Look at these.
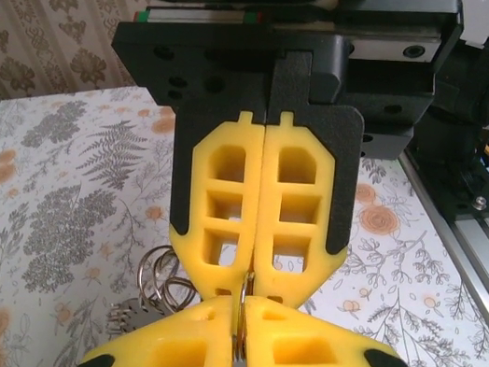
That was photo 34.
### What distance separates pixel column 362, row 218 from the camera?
0.394 metres

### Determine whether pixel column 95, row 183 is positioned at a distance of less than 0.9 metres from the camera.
yes

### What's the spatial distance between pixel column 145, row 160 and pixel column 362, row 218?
0.288 metres

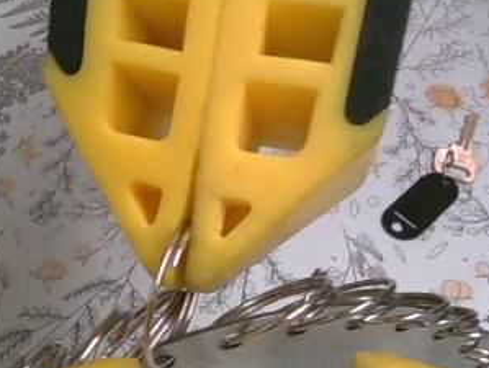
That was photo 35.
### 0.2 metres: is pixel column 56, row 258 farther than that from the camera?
yes

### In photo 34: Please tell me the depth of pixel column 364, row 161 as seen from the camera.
0.458 metres

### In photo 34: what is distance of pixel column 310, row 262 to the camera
0.101 metres

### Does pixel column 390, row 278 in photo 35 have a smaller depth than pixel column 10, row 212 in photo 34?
yes

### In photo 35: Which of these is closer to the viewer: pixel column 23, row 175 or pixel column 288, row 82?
pixel column 288, row 82

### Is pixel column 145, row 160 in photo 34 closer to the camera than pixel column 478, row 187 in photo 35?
no

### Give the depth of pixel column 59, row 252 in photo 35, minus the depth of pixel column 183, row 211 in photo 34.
0.232 metres

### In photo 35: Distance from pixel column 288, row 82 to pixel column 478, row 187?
0.285 metres

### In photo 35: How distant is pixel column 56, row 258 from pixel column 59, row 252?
0.003 metres

